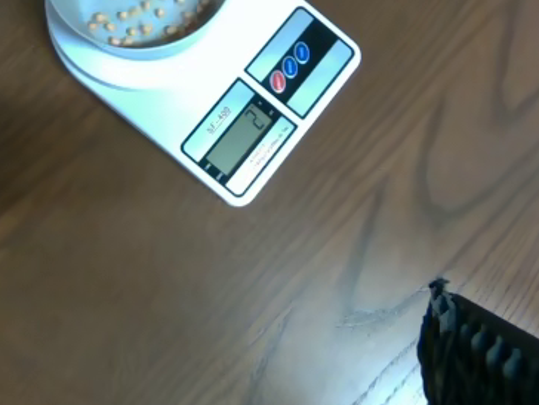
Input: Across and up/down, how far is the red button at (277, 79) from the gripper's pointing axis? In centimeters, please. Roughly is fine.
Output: 6 centimeters right / 4 centimeters down
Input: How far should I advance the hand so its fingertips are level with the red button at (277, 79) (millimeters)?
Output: roughly 265 millimeters
